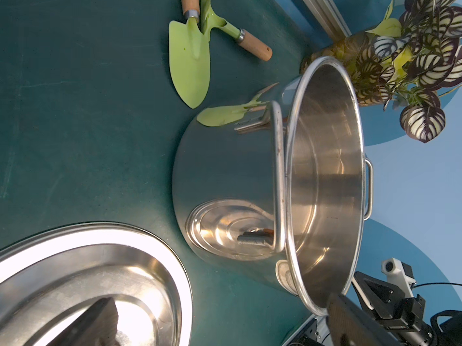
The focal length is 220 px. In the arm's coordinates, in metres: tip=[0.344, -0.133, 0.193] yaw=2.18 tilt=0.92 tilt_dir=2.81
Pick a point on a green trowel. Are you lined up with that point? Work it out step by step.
Green trowel: at (189, 62)
Where the gripper would land if lowered straight down: (94, 223)
Gap right in the picture ≈ 0.112 m
Gap up in the picture ≈ 0.188 m
Picture right, in the arm's axes = (cos(yaw), sin(yaw)) = (cos(2.18), sin(2.18)) = (-0.572, 0.820)
Picture up, in the arm's axes = (-sin(yaw), cos(yaw)) = (-0.820, -0.572)
Move = gap right × picture right + gap up × picture up = 0.112 × (-0.572, 0.820) + 0.188 × (-0.820, -0.572) = (-0.218, -0.016) m
Goal = tip + move = (0.344, -0.133) + (-0.218, -0.016) = (0.126, -0.149) m
Length of the move = √((-0.218)² + (-0.016)²) = 0.219 m
Lined up (within 0.02 m)? 0.219 ≥ 0.02, so no
